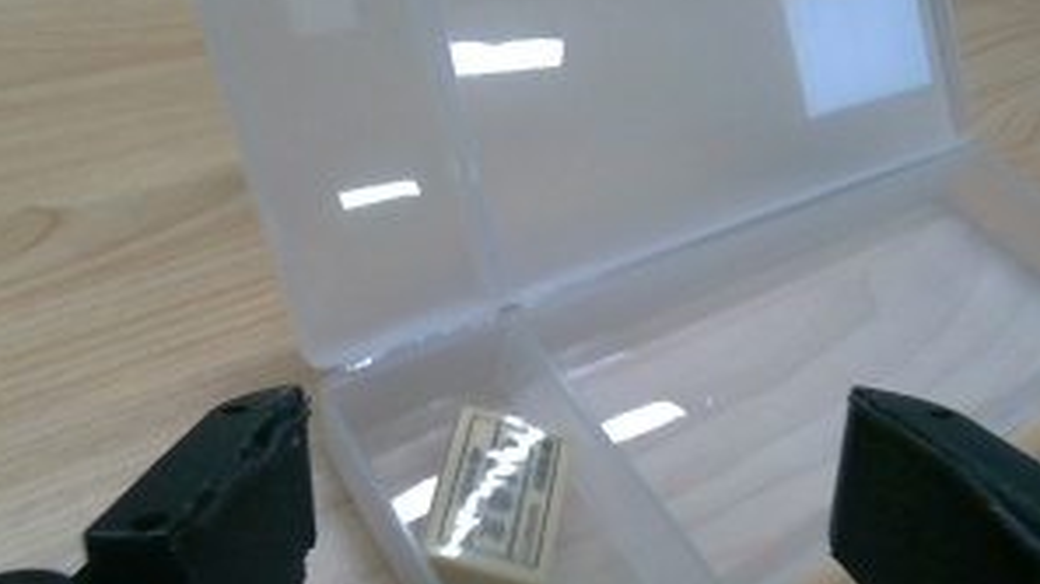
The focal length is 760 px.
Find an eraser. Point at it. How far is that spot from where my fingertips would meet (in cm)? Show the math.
Where the fingertips would meet: pixel (562, 442), depth ≈ 11.4 cm
Eraser: pixel (498, 501), depth ≈ 14.0 cm
Ahead = object depth - fingertip depth = 14.0 - 11.4 = 2.6 cm
Right of the fingertips ≈ -0.9 cm
Down from the fingertips ≈ 1.3 cm
Total distance = √(ahead² + right² + down²) = √(2.6² + (-0.9)² + 1.3²) = 3.0 cm
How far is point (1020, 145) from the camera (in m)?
0.27
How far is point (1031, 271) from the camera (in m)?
0.23
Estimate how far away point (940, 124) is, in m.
0.23
